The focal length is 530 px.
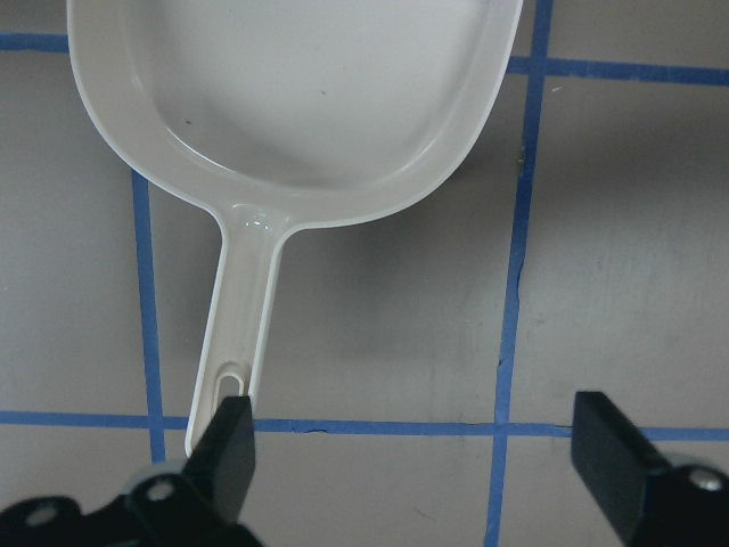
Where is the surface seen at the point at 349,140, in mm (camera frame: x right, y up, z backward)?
(-15, 78, -318)

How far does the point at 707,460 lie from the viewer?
0.38 m

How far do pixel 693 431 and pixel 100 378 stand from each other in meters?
0.41

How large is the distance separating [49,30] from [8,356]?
20.6cm

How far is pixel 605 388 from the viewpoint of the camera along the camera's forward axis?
365mm

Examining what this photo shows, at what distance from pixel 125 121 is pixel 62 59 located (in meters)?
0.07

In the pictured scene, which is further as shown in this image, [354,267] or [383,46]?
[354,267]

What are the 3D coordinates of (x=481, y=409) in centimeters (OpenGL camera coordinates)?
(7.4, -9.4, -36.6)

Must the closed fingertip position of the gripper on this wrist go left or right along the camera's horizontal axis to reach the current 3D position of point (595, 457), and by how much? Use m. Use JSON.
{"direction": "right", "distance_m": 0.042}

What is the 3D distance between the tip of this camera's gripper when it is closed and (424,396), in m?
0.21

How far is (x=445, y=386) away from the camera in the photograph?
1.185 feet

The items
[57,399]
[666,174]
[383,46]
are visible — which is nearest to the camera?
[383,46]

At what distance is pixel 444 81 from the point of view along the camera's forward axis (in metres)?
0.31

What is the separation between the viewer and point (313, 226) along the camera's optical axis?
270mm

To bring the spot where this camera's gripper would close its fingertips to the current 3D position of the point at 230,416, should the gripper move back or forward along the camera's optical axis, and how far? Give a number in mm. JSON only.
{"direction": "back", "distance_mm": 30}

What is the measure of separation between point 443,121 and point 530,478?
0.26 m

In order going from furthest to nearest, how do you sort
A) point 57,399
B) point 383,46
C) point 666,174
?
1. point 57,399
2. point 666,174
3. point 383,46

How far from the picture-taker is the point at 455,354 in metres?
0.36

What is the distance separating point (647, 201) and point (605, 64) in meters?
0.09

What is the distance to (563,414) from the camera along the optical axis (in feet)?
1.21

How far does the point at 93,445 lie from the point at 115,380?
0.171ft

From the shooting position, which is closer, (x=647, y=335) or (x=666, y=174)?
(x=666, y=174)

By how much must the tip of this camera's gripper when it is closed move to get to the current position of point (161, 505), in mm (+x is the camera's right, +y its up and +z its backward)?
(-48, -2, 67)

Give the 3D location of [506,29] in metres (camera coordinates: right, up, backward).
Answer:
(0.072, 0.132, -0.289)

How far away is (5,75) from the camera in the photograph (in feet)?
1.01

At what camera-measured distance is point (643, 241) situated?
341mm
